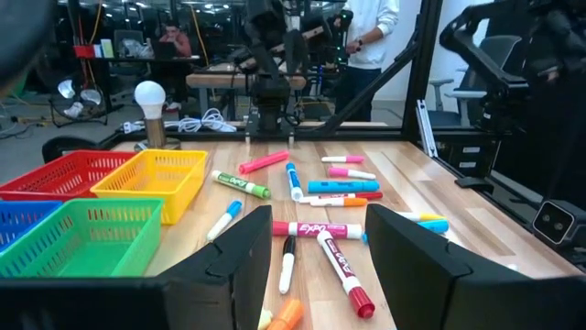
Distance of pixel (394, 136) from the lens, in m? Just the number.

0.767

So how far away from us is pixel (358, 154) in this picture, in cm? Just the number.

67.2

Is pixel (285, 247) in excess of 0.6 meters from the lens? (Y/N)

N

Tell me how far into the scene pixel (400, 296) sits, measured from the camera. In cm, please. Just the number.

8.1

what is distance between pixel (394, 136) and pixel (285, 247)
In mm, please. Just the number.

524

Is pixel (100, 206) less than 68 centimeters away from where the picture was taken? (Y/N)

Y

